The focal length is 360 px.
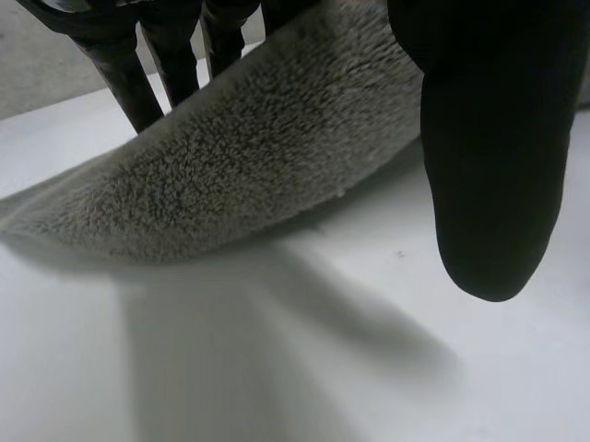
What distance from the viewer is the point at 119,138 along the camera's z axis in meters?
0.456

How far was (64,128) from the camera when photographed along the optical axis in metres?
0.480

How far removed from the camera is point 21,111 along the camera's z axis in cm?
54.4

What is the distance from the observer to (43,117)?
0.520 metres

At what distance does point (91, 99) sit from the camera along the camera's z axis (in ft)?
1.811

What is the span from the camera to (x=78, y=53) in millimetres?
553

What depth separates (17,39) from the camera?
0.509m
